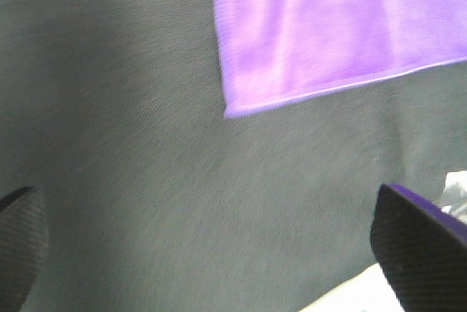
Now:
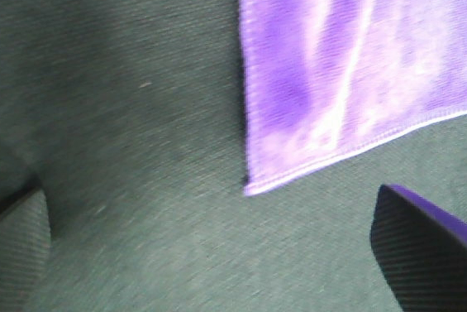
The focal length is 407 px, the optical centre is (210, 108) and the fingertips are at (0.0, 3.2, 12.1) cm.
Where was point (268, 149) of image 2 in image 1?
[236, 86]
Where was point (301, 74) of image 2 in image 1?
[252, 47]
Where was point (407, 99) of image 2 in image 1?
[326, 69]
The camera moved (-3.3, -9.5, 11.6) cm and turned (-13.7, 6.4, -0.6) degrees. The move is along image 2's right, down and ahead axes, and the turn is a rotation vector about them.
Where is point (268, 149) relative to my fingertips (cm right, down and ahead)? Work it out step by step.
Match in image 1: (236, 86)
Lens distortion: small
Corrected for the turn = (236, 86) rotated by (13.7, -6.4, 0.6) degrees = (191, -15)
Shift in y = -15 - 149 = -164 px
Pixels from centre = -15 - 108 = -123 px
Depth = (focal length * move down - pixels from centre * move ahead) / shift = (407 * (-9.5) - (-123) * 11.6) / (-164) = (-3866.5 - (-1426.8)) / (-164) = -2439.7 / (-164) = 14.9 cm
Right of the camera = (x - centre x) * depth / focal length = (268 - 210) * 14.9 / 407 = 2.1 cm
Down from the camera = (y - centre y) * depth / focal length = (149 - 108) * 14.9 / 407 = 1.5 cm
Offset = (right, down, depth) - fingertips = (2.1, 1.5, 14.9) - (0.0, 3.2, 12.1) = (2.1, -1.7, 2.8) cm
Between the fingers? no
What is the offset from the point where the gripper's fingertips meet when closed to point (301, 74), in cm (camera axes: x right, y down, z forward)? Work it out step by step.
Match in image 1: (252, 47)
Lens distortion: small
Corrected for the turn = (252, 47) rotated by (13.7, -6.4, 0.6) degrees = (209, -57)
Shift in y = -57 - 74 = -131 px
Pixels from centre = -57 - 108 = -165 px
Depth = (focal length * move down - pixels from centre * move ahead) / shift = (407 * (-9.5) - (-165) * 11.6) / (-131) = (-3866.5 - (-1914)) / (-131) = -1952.5 / (-131) = 14.9 cm
Right of the camera = (x - centre x) * depth / focal length = (301 - 210) * 14.9 / 407 = 3.3 cm
Down from the camera = (y - centre y) * depth / focal length = (74 - 108) * 14.9 / 407 = -1.2 cm
Offset = (right, down, depth) - fingertips = (3.3, -1.2, 14.9) - (0.0, 3.2, 12.1) = (3.3, -4.4, 2.8) cm
Between the fingers? no
